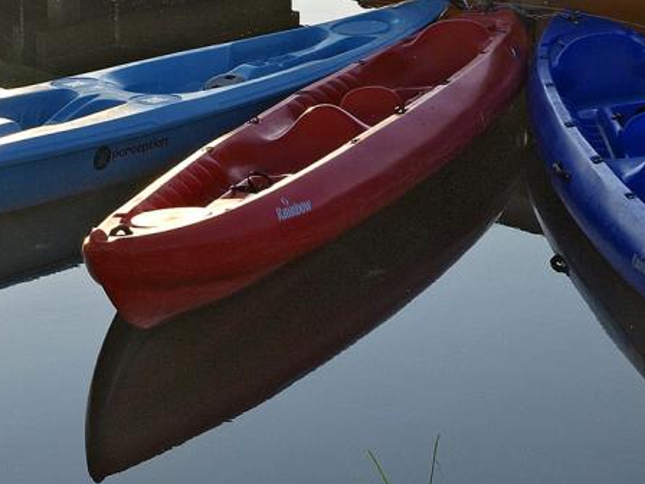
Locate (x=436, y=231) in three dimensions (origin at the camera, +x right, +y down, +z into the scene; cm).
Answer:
(47, -5, 765)

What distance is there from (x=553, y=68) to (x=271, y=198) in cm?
196

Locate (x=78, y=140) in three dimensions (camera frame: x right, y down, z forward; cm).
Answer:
(-98, -41, 741)

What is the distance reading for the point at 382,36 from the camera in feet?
27.7

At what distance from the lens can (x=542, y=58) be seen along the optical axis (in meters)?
8.13

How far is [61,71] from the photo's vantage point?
32.1 ft

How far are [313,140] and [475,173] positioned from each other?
3.71ft

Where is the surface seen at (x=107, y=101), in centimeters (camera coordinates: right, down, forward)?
(-91, -59, 779)

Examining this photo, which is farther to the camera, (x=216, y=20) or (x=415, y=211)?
(x=216, y=20)

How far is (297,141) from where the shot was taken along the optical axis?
7.25 metres

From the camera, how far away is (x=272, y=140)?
7.20 m

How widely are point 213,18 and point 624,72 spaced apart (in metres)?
3.27

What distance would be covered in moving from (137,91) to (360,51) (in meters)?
1.02

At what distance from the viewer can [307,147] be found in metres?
7.27

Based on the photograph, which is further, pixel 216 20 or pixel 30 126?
pixel 216 20

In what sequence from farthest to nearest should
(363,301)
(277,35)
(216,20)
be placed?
1. (216,20)
2. (277,35)
3. (363,301)

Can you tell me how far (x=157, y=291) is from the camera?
635 cm

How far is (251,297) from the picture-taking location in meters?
6.83

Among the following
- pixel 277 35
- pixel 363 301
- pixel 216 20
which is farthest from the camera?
pixel 216 20

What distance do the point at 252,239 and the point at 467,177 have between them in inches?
72.8

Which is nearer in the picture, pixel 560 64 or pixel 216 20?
pixel 560 64

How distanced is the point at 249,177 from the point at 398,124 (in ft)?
2.34

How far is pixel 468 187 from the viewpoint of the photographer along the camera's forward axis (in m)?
8.04
